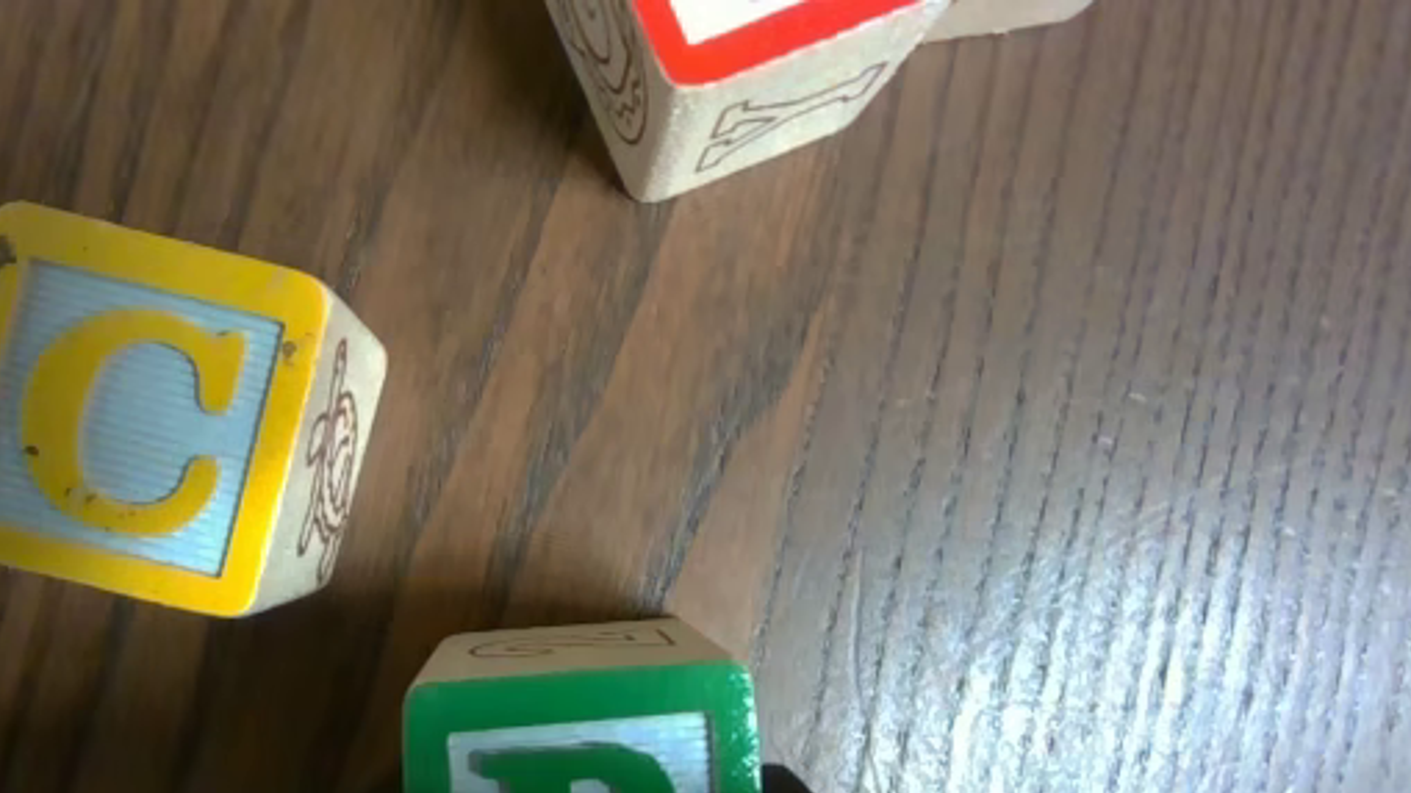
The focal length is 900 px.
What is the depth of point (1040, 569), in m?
0.110
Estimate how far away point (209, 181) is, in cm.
10.7
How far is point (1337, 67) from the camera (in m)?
0.113
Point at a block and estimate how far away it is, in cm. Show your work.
Pixel: (167, 372)
Edge pixels: (110, 588), (196, 247)
Span in the image = √((196 − 110)² + (588 − 247)²) = 352 px
Actual span ≈ 2.9 cm
Distance = focal length × actual span ÷ span in the image = 900 × 2.9 ÷ 352 = 7.4 cm
